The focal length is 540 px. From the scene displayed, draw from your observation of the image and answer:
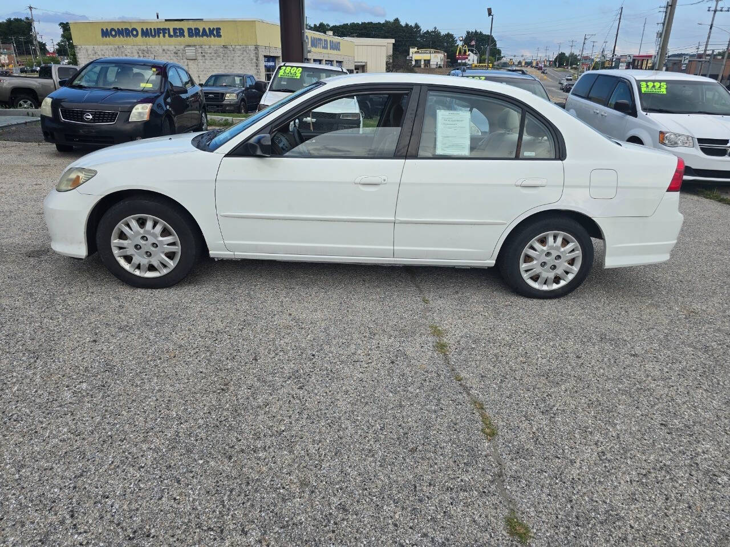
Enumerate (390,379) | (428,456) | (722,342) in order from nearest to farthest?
(428,456)
(390,379)
(722,342)

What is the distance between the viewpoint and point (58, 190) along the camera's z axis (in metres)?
4.20

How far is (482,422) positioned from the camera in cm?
287

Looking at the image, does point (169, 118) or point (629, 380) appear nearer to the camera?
point (629, 380)

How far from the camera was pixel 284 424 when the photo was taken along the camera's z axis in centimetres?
279

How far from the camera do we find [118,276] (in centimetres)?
428

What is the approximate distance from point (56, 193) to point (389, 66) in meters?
79.5

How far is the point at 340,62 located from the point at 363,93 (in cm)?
5637

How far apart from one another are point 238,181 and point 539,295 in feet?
8.30

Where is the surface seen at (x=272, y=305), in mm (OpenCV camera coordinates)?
(-703, 242, 4148)

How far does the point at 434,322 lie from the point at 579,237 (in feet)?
4.39

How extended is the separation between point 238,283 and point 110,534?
259 centimetres

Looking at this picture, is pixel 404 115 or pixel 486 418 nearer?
pixel 486 418

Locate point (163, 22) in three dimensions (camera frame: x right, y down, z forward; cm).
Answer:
(-1466, -1827, 3950)

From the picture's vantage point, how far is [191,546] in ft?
6.82

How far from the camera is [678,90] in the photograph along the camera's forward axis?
9539 mm

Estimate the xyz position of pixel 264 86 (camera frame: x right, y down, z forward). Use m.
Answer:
(-2.55, -4.77, 13.84)

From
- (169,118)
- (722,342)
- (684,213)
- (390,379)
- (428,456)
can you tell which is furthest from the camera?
(169,118)

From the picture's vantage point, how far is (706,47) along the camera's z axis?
213 ft

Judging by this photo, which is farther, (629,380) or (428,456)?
(629,380)

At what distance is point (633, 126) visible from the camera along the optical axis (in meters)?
9.30

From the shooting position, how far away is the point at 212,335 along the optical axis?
3.65m

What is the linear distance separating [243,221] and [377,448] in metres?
2.19
